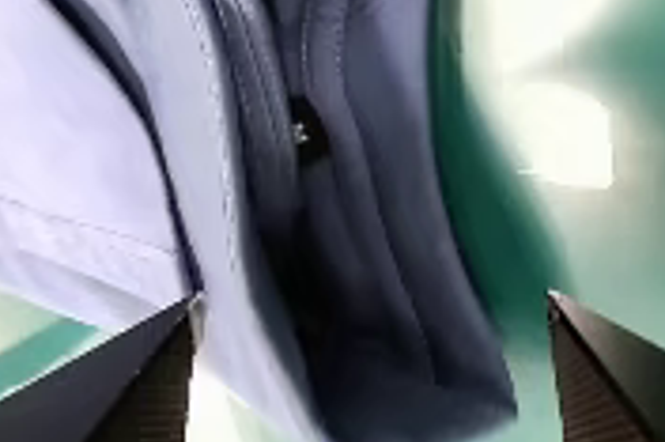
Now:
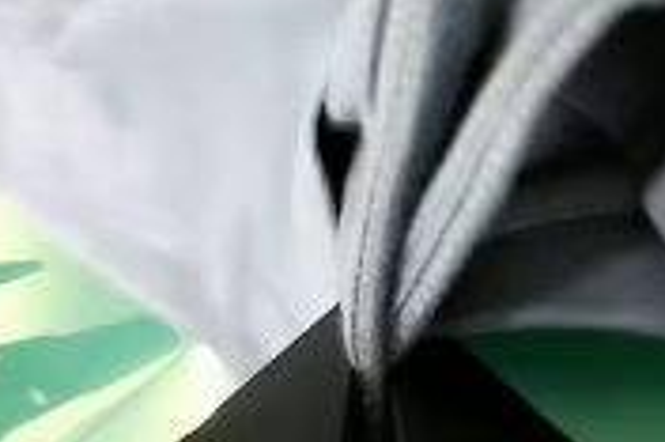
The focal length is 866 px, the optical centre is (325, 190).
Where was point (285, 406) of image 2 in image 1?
on the gripper
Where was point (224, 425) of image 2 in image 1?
on the gripper
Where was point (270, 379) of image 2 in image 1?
on the gripper
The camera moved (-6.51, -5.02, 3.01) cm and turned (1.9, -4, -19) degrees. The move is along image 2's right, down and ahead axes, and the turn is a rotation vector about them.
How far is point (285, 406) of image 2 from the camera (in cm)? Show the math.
In image 1: it moves with the camera, so can't triangulate
Depth by eye ≈ 11.6 cm
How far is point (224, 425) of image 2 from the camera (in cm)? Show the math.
In image 1: it moves with the camera, so can't triangulate
Depth by eye ≈ 11.2 cm
